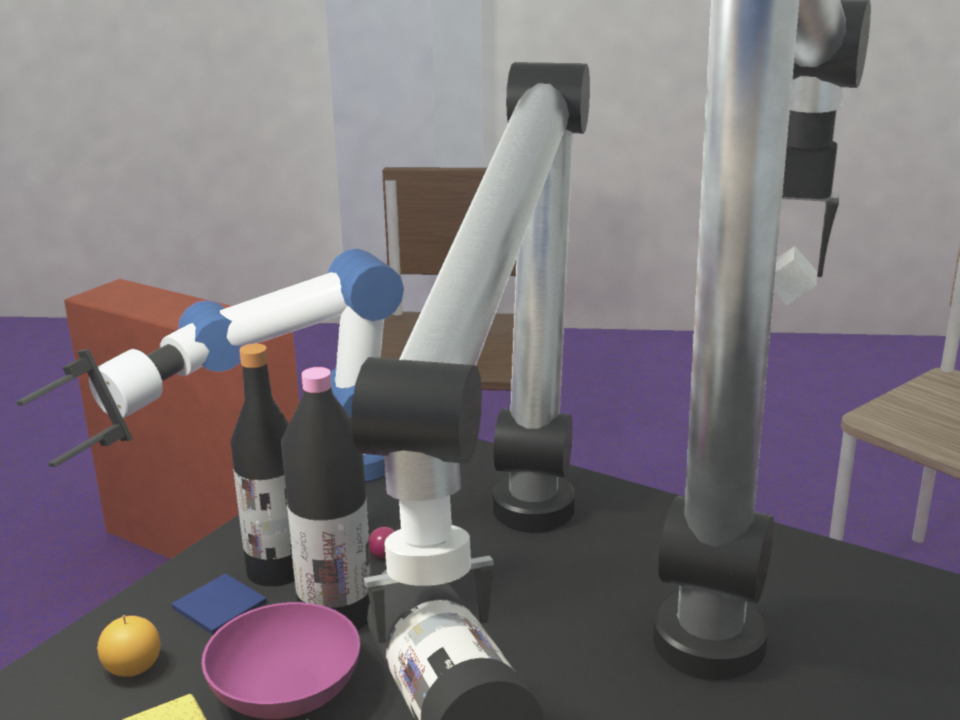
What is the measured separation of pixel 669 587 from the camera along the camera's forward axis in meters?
1.323

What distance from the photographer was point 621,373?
362.3 cm

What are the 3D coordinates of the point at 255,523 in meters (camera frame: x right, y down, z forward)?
(-0.268, 0.195, 1.304)

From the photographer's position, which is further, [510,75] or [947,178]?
[947,178]

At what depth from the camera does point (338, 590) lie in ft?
4.018

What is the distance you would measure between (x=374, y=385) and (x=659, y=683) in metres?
0.506

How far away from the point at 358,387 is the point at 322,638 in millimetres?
432

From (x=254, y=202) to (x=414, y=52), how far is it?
0.988m

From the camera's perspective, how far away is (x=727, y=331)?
101.6 cm

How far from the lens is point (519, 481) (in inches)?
56.56

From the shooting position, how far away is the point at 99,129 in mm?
3859

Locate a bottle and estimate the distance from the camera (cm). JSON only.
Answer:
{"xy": [261, 476], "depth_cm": 127.6}

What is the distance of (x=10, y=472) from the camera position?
121.40 inches

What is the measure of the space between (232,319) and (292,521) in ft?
1.368

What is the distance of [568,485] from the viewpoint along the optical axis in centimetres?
148.0

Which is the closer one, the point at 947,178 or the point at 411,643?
the point at 411,643

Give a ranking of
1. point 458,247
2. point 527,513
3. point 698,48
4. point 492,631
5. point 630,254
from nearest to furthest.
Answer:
point 458,247, point 492,631, point 527,513, point 698,48, point 630,254

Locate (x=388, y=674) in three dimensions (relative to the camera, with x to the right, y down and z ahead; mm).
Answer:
(-99, 342, 1188)
